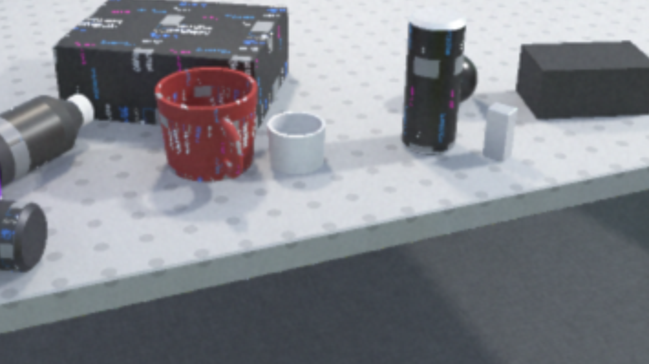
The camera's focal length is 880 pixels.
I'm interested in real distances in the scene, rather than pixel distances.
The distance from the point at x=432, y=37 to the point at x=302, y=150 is 15.5 centimeters.
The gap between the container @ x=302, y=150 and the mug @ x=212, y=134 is 1.2 centimeters.
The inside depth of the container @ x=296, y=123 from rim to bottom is 3.2 centimeters.
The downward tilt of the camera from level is 30 degrees.
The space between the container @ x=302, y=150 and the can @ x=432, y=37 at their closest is 8.0 centimeters.
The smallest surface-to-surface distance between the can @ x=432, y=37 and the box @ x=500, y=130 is 2.8 centimeters.
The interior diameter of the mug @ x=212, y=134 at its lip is 8.4 centimeters.
